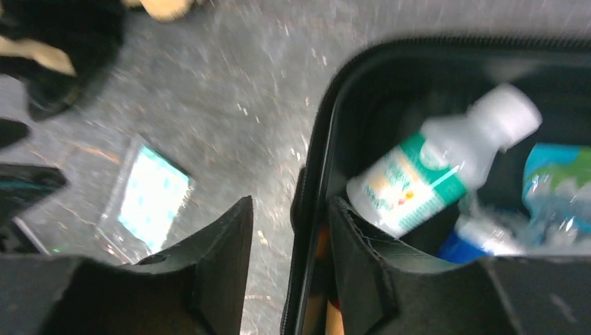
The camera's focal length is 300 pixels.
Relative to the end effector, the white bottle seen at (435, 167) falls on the right.
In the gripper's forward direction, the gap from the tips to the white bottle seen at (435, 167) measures 1.6 cm.
